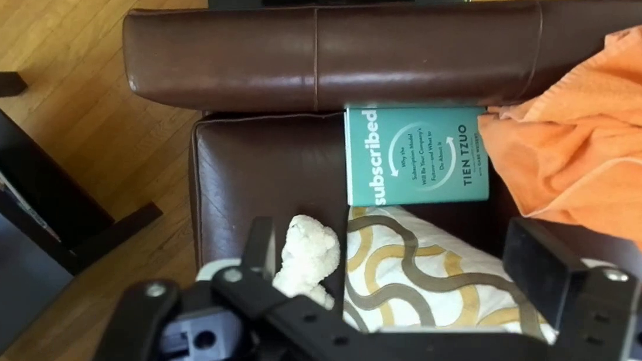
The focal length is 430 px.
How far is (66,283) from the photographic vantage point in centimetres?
81.0

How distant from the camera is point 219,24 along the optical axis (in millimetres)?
531

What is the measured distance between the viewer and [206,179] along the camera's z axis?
0.771 meters

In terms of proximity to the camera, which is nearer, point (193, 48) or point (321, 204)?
point (193, 48)

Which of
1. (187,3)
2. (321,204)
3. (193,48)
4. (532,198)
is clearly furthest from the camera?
(187,3)

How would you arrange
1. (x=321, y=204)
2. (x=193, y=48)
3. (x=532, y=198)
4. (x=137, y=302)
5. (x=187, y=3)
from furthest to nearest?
(x=187, y=3)
(x=321, y=204)
(x=532, y=198)
(x=193, y=48)
(x=137, y=302)

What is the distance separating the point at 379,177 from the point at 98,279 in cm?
102.5

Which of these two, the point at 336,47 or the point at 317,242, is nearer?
the point at 336,47

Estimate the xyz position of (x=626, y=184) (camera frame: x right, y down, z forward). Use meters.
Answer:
(0.334, 0.005, 0.483)

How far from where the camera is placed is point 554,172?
57.2cm

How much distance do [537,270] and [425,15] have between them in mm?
465

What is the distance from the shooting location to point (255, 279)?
0.372ft

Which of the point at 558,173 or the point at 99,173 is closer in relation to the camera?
the point at 558,173

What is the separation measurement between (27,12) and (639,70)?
1.359m

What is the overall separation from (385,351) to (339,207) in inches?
26.63

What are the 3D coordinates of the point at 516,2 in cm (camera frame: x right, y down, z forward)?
(24.1, -22.0, 54.4)

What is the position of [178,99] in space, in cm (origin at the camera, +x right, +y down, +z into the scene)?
(-19.1, -10.8, 57.1)

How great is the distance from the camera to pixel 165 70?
21.11 inches

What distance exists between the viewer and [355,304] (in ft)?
2.256

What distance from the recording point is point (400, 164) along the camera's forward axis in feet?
2.356

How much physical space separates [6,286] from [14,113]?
0.613m

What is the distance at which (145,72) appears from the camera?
537 millimetres

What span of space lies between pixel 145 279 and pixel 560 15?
1231 mm
